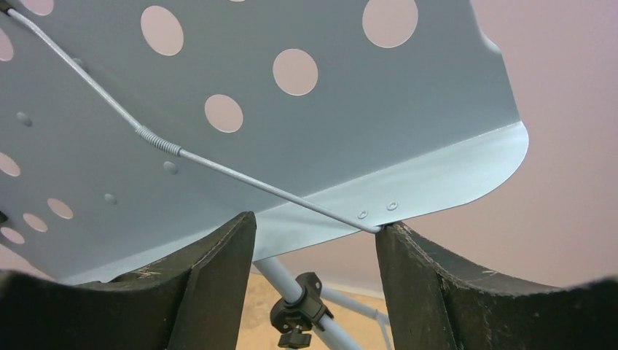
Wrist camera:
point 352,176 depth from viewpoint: 16.0 centimetres
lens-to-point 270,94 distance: 14.7 centimetres
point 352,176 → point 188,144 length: 9.0 centimetres
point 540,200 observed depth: 55.2 centimetres
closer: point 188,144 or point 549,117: point 188,144
